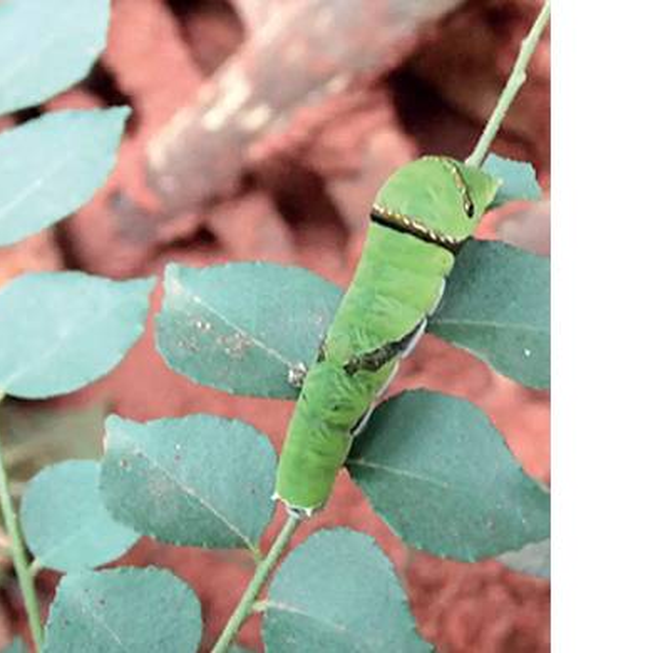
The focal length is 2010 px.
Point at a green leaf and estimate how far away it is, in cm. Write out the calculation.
Location: (447, 479)
Opposite edges: (369, 426), (536, 539)
Size in pixels = √((536 − 369)² + (539 − 426)²) = 202 px
Real size ≈ 2.1 cm
Distance from the camera = focal length × real size ÷ size in pixels = 2010 × 2.1 ÷ 202 = 20.9 cm
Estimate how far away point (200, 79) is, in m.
0.234
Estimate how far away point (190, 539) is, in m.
0.223
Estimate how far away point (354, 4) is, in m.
0.224
